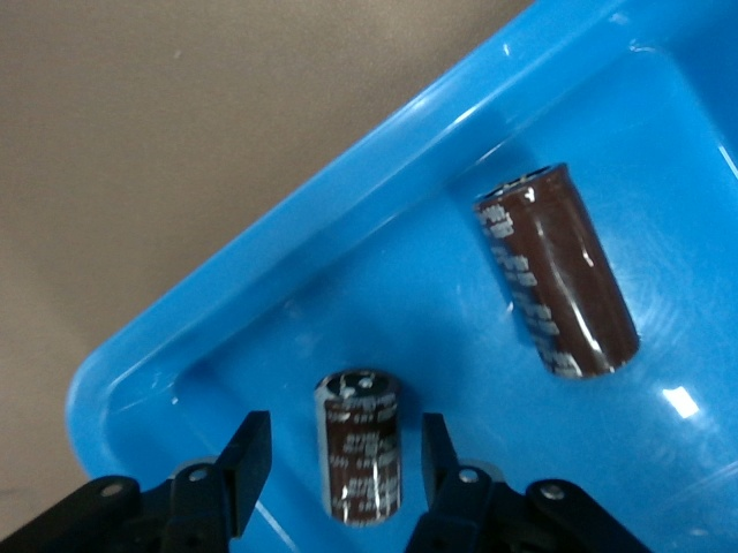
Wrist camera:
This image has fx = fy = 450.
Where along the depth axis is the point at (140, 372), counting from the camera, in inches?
About 5.9 inches.
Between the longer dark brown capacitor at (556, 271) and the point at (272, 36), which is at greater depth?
The point at (272, 36).
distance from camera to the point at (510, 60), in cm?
About 11.2 centimetres.
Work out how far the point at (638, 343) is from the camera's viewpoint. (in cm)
About 13.5 centimetres.
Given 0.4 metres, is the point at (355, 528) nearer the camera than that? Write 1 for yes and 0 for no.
1
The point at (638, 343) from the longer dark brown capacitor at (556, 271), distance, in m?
About 0.036 metres.
